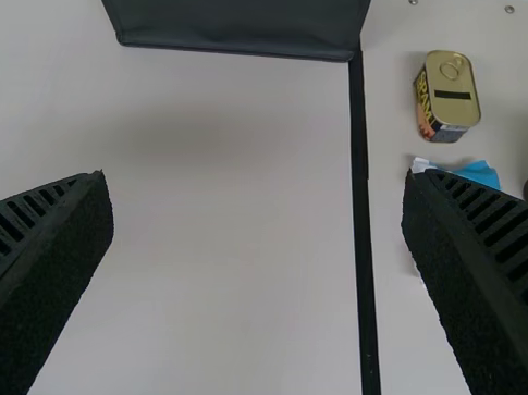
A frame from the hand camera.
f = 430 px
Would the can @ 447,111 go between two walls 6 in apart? Yes
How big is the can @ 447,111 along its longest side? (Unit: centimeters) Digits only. 11
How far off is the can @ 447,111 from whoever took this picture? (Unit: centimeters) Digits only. 46
